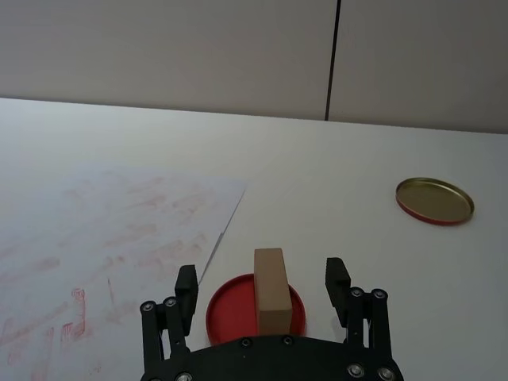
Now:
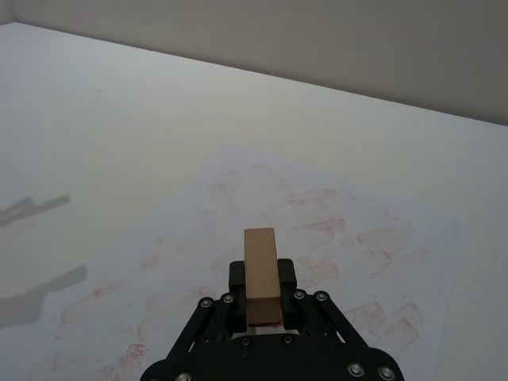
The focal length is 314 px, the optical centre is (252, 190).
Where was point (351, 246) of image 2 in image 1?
[168, 210]
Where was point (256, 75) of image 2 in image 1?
[114, 108]
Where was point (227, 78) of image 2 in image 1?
[88, 114]
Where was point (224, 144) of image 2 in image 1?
[80, 163]
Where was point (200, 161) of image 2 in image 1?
[59, 177]
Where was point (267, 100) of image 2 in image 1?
[120, 126]
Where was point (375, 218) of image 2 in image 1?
[188, 191]
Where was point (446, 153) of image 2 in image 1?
[245, 142]
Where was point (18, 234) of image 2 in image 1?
out of view
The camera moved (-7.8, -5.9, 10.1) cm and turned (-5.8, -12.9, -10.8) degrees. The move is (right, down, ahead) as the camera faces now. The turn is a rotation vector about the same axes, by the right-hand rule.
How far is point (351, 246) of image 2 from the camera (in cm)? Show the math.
Same point in image 1: (168, 210)
Lens distortion: small
Corrected for the turn = (168, 210) rotated by (5.8, 12.9, 10.8) degrees = (241, 169)
Disparity in x = 241 - 351 = -110 px
Pixels from centre = 241 - 252 = -11 px
Depth = (focal length × move right - pixels from centre × move ahead) / disparity = (314 × (-7.8) - (-11) × 10.1) / (-110) = (-2449.2 - (-111.1)) / (-110) = -2338.1 / (-110) = 21.3 cm
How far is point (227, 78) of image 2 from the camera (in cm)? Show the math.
Same point in image 1: (88, 114)
Lens distortion: small
Corrected for the turn = (88, 114) rotated by (5.8, 12.9, 10.8) degrees = (184, 65)
Disparity in x = 184 - 227 = -43 px
Pixels from centre = 184 - 252 = -68 px
Depth = (focal length × move right - pixels from centre × move ahead) / disparity = (314 × (-7.8) - (-68) × 10.1) / (-43) = (-2449.2 - (-686.8)) / (-43) = -1762.4 / (-43) = 41.0 cm
